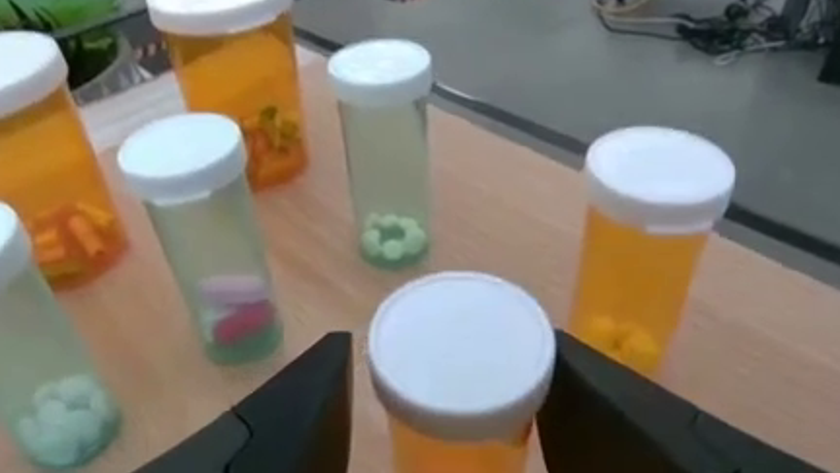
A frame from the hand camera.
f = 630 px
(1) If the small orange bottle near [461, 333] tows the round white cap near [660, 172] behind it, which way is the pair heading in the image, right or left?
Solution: left
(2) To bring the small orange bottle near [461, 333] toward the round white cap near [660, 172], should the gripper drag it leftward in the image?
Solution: no
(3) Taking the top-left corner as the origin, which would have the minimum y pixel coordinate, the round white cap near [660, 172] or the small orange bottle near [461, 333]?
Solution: the round white cap
